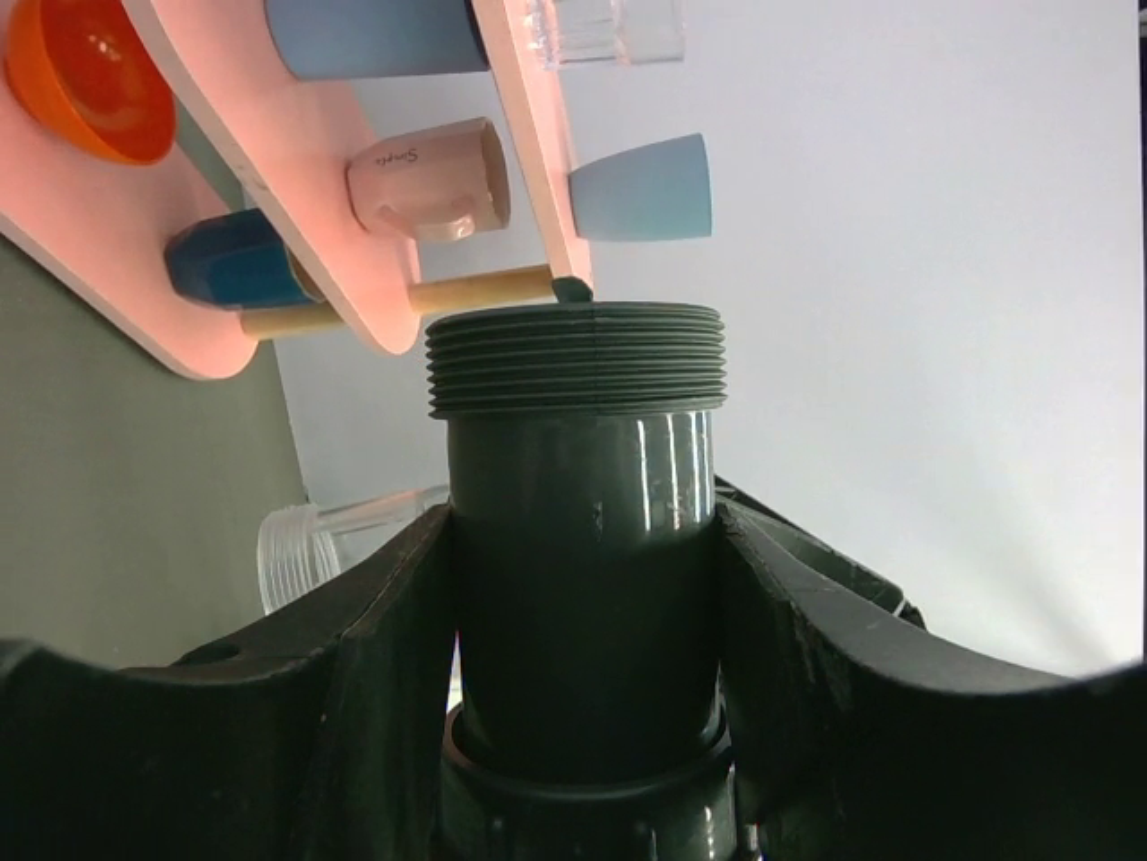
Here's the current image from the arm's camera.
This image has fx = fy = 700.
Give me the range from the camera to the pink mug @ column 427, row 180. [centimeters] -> About 51.3 centimeters.
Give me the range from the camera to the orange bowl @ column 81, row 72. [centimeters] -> About 45.7 centimeters.
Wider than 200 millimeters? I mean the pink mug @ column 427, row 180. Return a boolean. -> False
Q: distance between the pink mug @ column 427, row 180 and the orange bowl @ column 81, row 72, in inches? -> About 9.0 inches.
